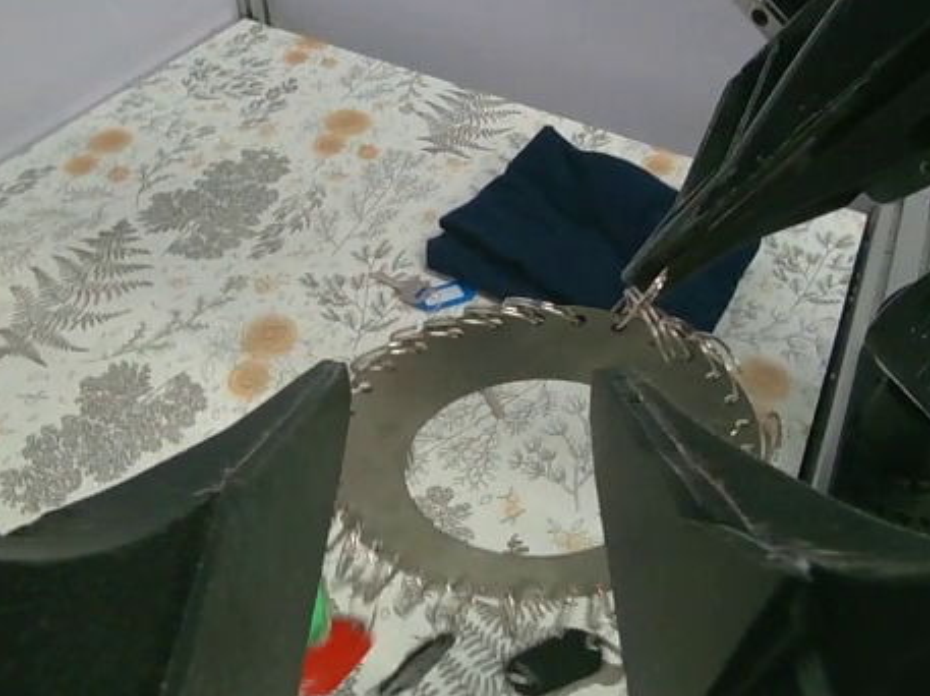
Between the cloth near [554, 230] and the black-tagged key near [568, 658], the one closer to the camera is the black-tagged key.
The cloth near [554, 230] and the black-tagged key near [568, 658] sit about 32.2 cm from each other.
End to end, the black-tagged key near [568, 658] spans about 5.3 cm.
